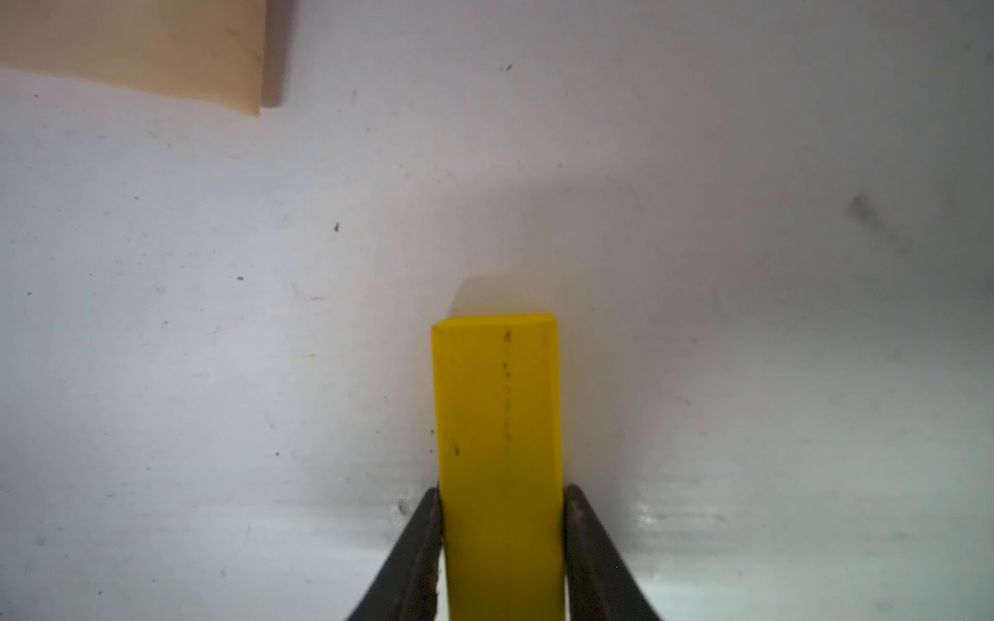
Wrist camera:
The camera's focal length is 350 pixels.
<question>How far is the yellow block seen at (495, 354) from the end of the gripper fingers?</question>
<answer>0.04 metres</answer>
